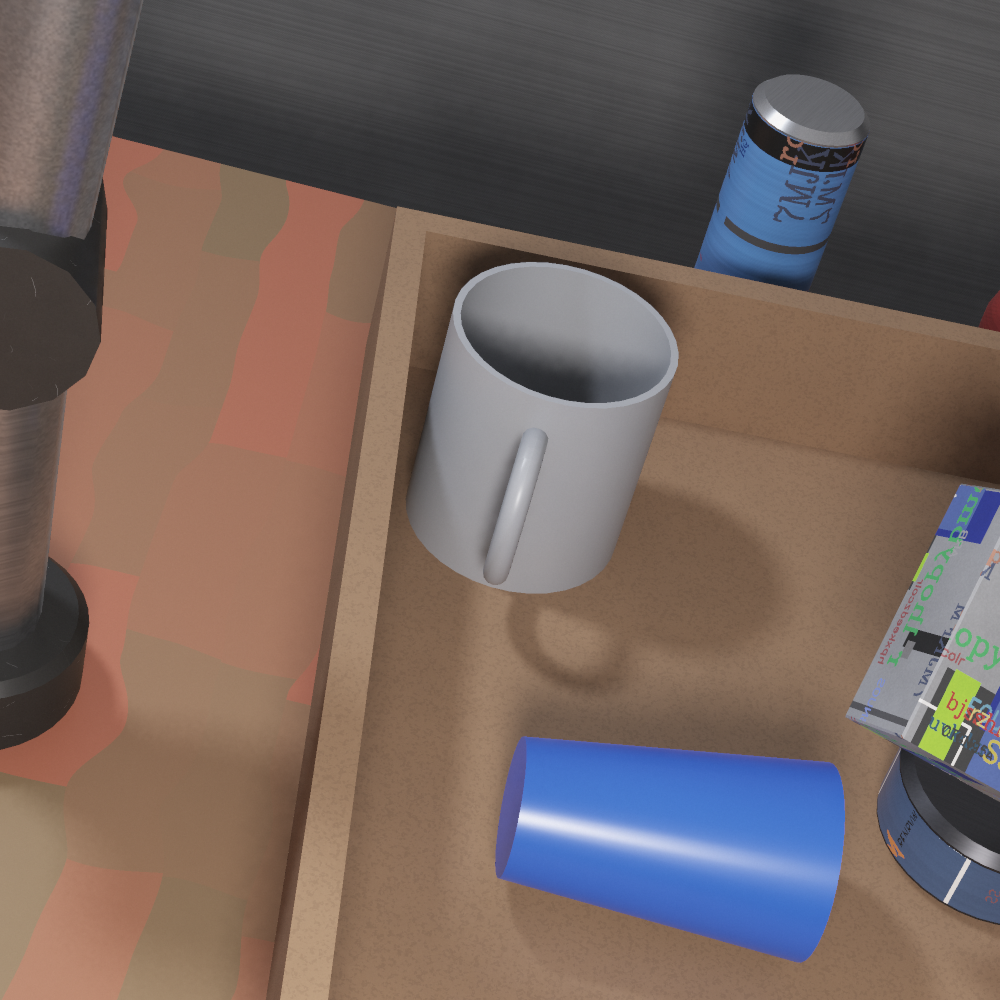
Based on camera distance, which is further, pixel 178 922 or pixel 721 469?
pixel 721 469

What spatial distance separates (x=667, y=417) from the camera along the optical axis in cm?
99.6

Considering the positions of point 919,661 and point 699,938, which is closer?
point 919,661

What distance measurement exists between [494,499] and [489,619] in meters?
0.05

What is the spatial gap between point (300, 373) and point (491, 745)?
22.0 cm

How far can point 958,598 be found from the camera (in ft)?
2.39

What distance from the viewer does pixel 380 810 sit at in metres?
0.79

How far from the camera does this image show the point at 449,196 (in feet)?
4.64

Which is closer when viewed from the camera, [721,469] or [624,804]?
[624,804]

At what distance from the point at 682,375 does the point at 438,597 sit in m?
0.17

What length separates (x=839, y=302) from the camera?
3.160 feet

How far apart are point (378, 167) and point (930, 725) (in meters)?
0.77

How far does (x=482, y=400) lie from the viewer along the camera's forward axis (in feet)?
2.76

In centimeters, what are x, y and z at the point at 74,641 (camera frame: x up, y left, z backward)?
(-4.9, 14.8, -77.8)

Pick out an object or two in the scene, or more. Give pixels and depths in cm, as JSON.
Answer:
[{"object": "cup", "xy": [679, 838], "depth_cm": 73.6}]

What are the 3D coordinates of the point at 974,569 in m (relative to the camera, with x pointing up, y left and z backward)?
(-0.023, -0.155, -0.729)

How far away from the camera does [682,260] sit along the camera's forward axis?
1.43 metres

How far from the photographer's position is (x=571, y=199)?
1406 millimetres
